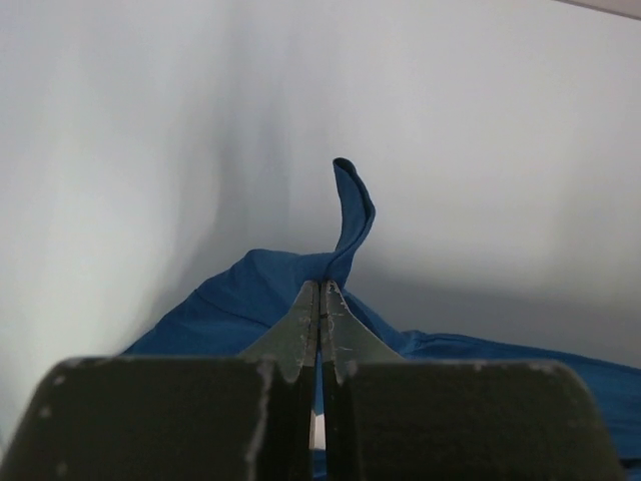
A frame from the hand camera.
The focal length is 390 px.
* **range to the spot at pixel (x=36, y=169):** 11.8 in.
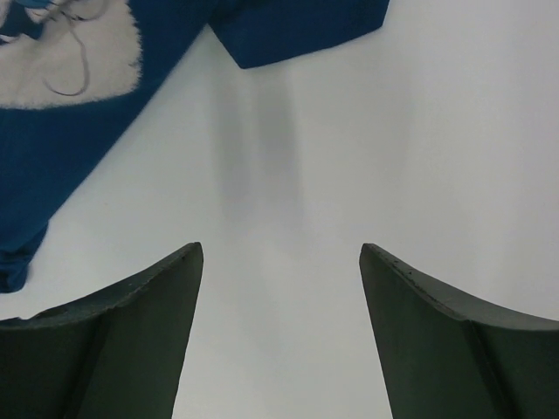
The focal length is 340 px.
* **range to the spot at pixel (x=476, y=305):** 3.2 in.
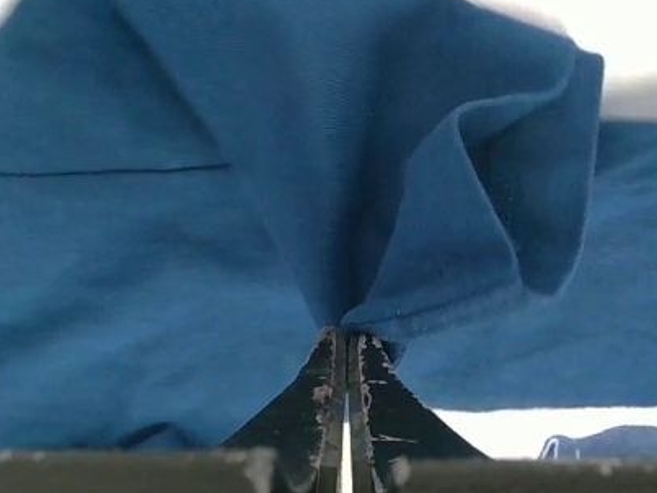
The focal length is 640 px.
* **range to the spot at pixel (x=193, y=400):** 8.2 in.
